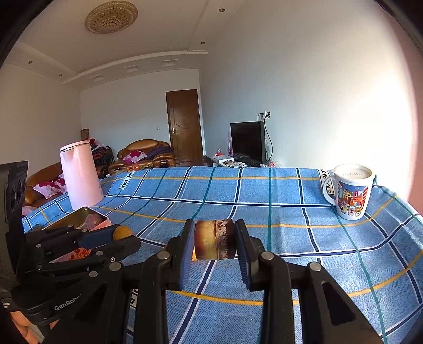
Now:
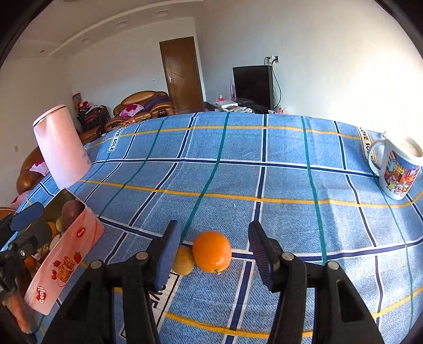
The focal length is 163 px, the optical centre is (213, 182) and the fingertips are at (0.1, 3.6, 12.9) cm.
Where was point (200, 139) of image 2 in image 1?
[192, 186]
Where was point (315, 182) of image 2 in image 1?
[273, 214]
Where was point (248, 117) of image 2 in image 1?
[228, 171]
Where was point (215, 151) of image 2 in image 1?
[202, 195]
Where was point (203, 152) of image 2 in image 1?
[193, 195]
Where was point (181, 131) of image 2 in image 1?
[179, 179]
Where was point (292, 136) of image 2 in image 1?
[259, 184]
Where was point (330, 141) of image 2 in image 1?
[290, 184]
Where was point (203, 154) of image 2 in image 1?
[193, 196]
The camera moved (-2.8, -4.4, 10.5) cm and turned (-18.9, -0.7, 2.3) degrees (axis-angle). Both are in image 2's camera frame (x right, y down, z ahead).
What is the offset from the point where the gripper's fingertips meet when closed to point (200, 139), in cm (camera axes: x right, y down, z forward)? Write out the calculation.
Match in image 1: (192, 186)
Lens distortion: small
Corrected for the turn = (192, 186) rotated by (18.9, 0.7, -2.3) degrees = (192, 132)
Parallax in x = 192 - 200 = -8 px, too small to triangulate
Depth by eye ≈ 31.1 cm
Right of the camera ≈ -2.5 cm
Down from the camera ≈ -8.5 cm
From the fingertips = (right, down, depth) - fingertips = (-2.5, -8.5, 31.1) - (0.1, 3.6, 12.9) = (-2.6, -12.1, 18.2) cm
Between the fingers? no
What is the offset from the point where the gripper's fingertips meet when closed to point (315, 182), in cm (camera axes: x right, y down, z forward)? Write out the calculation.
Match in image 1: (273, 214)
Lens distortion: too large to triangulate
Depth by eye ≈ 21.1 cm
Right of the camera ≈ 15.4 cm
Down from the camera ≈ 0.0 cm
From the fingertips = (right, down, depth) - fingertips = (15.4, 0.0, 21.1) - (0.1, 3.6, 12.9) = (15.3, -3.6, 8.2) cm
Between the fingers? no
